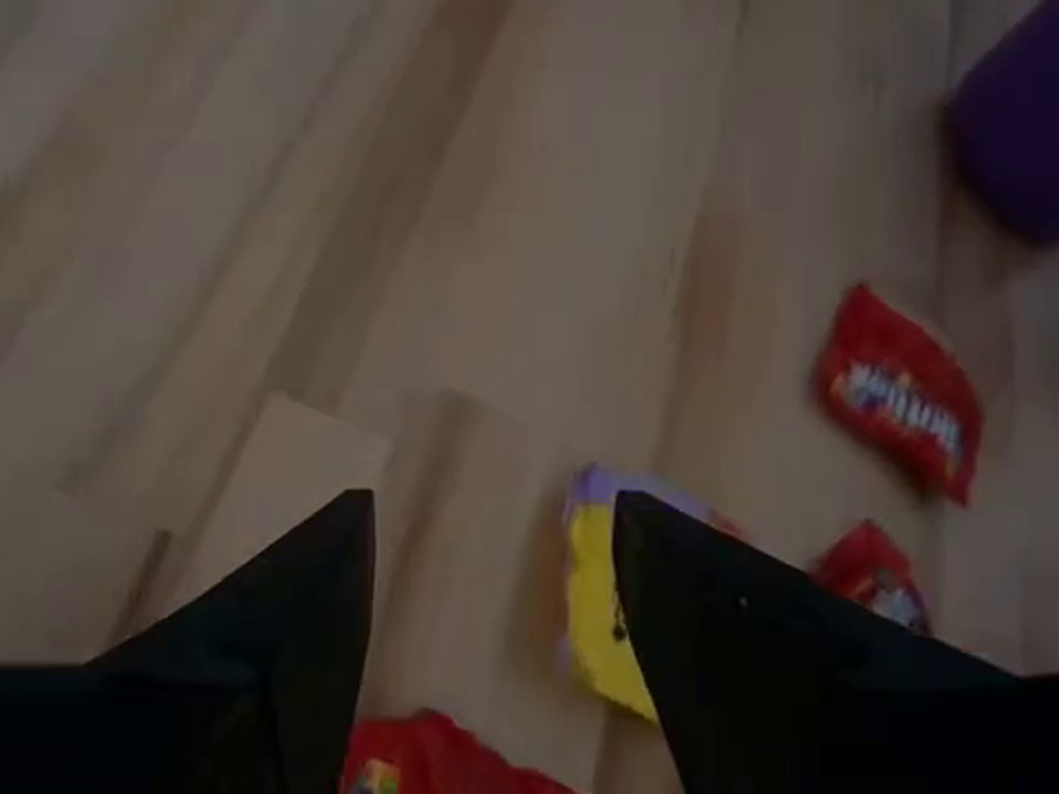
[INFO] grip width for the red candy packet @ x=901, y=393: 8.2 centimetres
